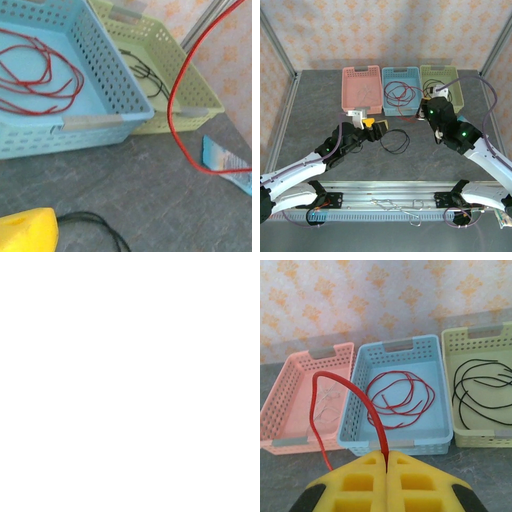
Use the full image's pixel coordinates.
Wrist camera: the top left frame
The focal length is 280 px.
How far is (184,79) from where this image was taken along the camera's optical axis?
1.969ft

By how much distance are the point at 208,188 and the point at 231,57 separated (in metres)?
0.448

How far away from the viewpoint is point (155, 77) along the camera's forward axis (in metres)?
0.630

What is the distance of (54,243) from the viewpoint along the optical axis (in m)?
0.099

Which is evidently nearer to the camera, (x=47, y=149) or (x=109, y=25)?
(x=47, y=149)

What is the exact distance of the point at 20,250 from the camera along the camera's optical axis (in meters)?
0.078

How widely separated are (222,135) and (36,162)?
1.425ft

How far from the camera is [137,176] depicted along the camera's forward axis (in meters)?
0.416

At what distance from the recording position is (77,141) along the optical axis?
36.7 centimetres

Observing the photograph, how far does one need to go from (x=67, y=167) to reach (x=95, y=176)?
0.038 metres

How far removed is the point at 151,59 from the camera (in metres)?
0.672

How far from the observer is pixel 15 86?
40.7 centimetres

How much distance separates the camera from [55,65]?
480mm

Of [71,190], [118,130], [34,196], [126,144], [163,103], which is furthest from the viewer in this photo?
[163,103]

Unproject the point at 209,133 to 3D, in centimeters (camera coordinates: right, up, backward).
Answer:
(18.7, -1.7, -60.2)

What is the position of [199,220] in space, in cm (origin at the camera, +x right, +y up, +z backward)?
(11.4, -14.7, -42.1)

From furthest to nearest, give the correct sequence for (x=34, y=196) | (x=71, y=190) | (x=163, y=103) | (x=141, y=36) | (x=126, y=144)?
(x=141, y=36) → (x=163, y=103) → (x=126, y=144) → (x=71, y=190) → (x=34, y=196)

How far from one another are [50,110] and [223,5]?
0.607 m

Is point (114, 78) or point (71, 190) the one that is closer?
point (71, 190)

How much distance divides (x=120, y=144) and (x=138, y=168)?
0.159 ft

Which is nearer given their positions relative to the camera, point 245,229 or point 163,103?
point 245,229

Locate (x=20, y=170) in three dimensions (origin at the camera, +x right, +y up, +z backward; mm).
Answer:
(-120, -51, -335)

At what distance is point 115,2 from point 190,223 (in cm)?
51.1
